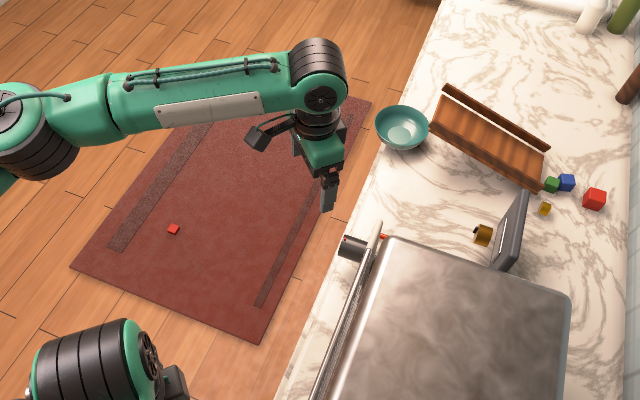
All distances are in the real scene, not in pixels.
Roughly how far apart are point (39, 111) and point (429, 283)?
690 mm

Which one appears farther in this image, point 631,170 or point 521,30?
point 521,30

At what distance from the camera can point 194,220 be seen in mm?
2304

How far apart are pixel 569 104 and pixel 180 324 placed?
5.684 ft

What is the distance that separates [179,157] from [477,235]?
1.80m

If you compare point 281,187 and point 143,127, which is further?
point 281,187

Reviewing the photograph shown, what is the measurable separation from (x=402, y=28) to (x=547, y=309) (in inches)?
106.53

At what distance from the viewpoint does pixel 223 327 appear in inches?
79.24

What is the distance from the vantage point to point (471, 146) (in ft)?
4.10

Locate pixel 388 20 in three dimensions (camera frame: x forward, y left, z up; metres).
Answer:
(3.244, -0.473, 1.241)

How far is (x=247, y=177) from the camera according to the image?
2.45m

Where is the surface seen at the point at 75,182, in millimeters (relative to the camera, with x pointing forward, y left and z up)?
(2441, 1272, 91)

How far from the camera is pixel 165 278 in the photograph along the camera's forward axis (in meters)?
2.13

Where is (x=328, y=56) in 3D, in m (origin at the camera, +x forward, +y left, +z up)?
(0.555, -0.010, 0.170)

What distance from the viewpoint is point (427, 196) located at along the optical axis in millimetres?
1321

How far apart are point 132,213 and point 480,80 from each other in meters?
1.70

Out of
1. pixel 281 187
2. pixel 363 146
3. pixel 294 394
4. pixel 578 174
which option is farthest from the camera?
pixel 363 146

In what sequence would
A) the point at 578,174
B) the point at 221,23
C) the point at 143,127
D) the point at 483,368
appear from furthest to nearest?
the point at 221,23, the point at 578,174, the point at 483,368, the point at 143,127

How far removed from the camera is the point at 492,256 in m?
1.16

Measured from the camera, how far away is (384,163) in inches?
54.46

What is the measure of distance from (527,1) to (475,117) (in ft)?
2.56

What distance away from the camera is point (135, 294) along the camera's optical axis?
6.857 ft

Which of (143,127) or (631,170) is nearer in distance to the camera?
(143,127)
